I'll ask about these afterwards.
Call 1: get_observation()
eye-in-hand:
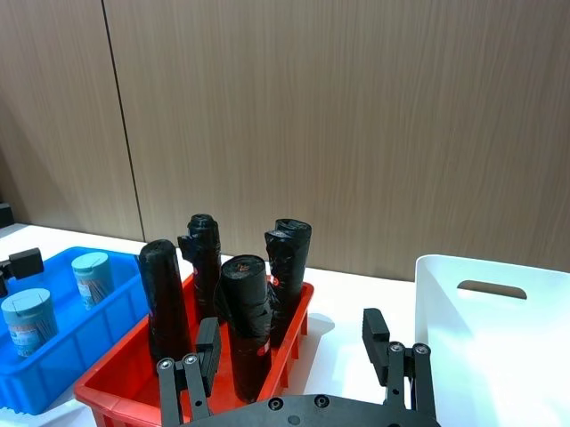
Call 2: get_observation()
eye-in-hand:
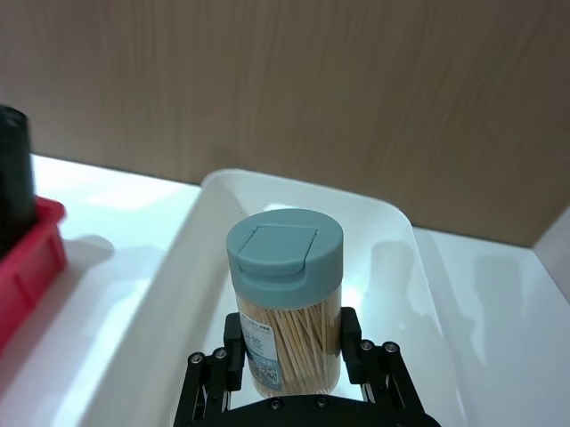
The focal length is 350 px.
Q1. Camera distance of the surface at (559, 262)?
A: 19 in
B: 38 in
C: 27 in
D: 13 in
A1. A

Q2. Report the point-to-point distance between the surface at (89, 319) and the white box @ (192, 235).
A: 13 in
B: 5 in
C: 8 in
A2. B

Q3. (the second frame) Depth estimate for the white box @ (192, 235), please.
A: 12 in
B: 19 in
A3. A

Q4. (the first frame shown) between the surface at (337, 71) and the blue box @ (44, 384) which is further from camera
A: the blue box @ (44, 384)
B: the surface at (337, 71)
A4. B

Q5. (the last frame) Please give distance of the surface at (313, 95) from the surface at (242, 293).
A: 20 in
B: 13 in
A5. B

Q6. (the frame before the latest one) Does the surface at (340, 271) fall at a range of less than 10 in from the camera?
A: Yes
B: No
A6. B

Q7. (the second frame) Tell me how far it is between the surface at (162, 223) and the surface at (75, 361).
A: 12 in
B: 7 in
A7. B

